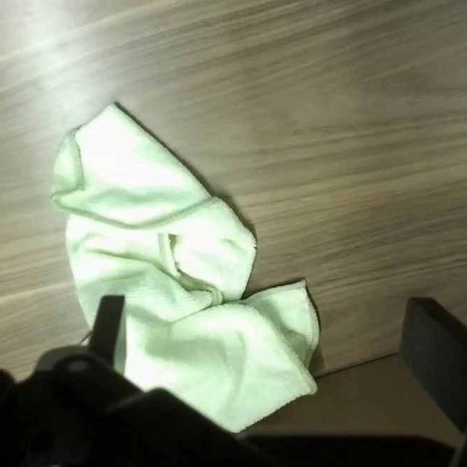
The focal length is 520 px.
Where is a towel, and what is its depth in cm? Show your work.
Position in the image: (161, 246)
Edges: (54, 168), (287, 403)
Size in the image = √((287 − 54)² + (403 − 168)²) = 331 px
Actual size ≈ 24.7 cm
Depth = focal length × actual size / size in the image = 520 × 24.7 / 331 = 38.8 cm
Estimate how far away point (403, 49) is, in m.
0.35
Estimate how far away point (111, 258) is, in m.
0.38
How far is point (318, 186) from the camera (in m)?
0.38
